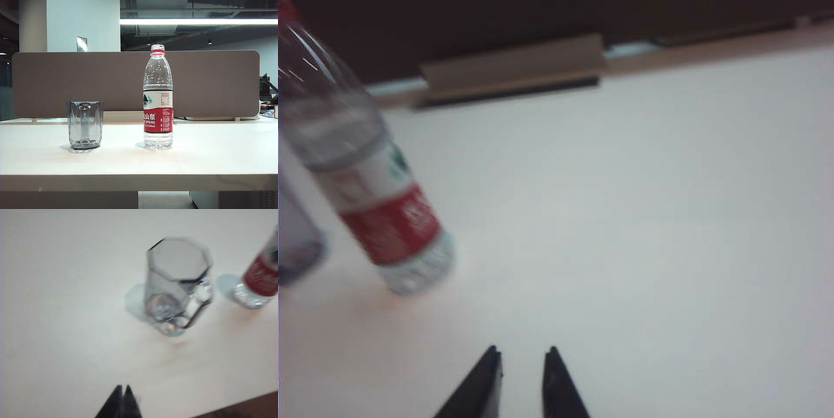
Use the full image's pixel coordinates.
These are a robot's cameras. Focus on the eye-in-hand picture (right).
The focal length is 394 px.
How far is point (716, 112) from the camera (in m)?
0.47
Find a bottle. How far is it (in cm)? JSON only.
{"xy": [368, 187], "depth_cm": 28.1}
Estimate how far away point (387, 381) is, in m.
0.27
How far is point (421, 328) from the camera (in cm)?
30.5
